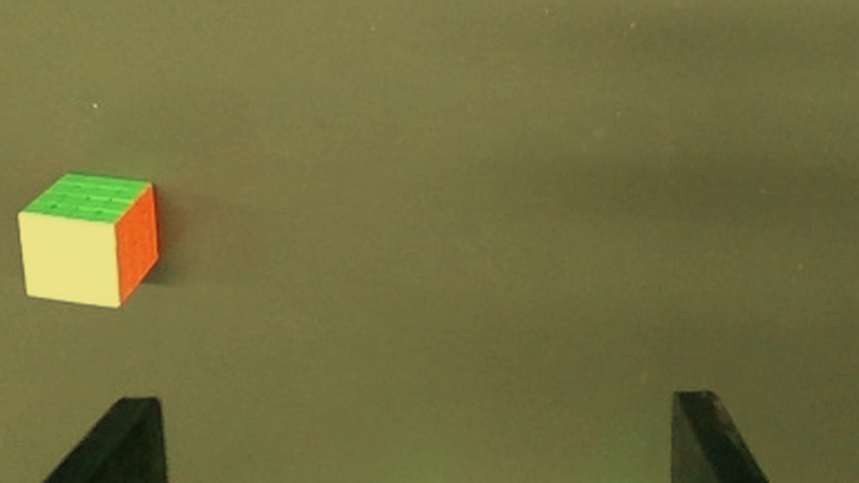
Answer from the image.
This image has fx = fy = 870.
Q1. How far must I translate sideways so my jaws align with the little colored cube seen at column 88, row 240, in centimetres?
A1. Maybe 23.2 centimetres left.

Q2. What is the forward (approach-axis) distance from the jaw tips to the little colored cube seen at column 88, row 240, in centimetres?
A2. 37.0 centimetres ahead.

